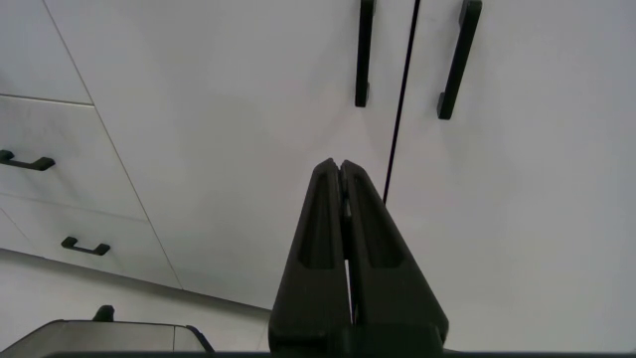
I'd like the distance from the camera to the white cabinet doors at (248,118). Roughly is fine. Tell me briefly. 385mm from the camera.
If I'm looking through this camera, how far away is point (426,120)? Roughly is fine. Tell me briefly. Somewhere near 339mm.
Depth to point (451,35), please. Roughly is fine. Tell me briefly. It's 285mm away.
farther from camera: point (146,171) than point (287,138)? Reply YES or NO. YES
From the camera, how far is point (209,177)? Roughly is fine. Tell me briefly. Maybe 462mm.
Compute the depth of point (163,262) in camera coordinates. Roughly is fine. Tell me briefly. It's roughly 647mm from the lens.
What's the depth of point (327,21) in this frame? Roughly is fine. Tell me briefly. Estimated at 298mm.
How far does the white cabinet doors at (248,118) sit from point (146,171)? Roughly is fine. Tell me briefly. Around 212mm, point to point.
